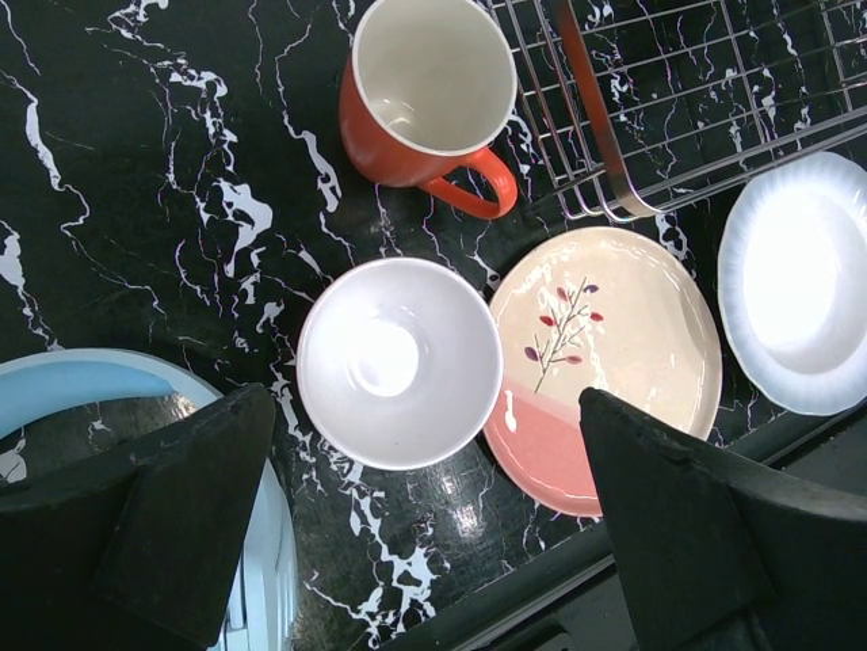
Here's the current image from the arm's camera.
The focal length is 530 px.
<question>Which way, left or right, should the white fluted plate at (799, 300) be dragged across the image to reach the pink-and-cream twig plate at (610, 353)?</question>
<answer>left</answer>
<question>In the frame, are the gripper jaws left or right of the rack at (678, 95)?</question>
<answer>left</answer>
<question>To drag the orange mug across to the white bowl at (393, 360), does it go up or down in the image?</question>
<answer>down</answer>
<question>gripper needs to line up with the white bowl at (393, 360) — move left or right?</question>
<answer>left</answer>
